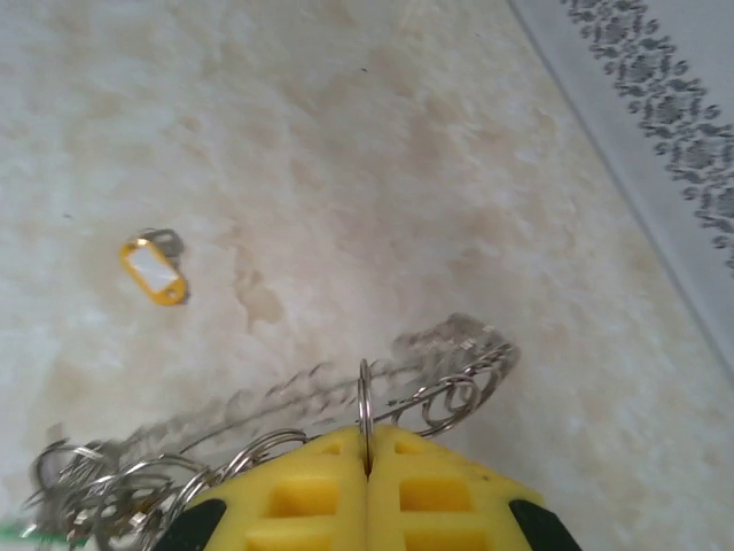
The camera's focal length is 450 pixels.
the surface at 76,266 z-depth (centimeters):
26.5
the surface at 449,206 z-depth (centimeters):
39.9
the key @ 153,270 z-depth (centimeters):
27.7
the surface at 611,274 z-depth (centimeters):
44.2
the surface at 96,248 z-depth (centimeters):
27.4
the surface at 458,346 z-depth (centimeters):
34.0
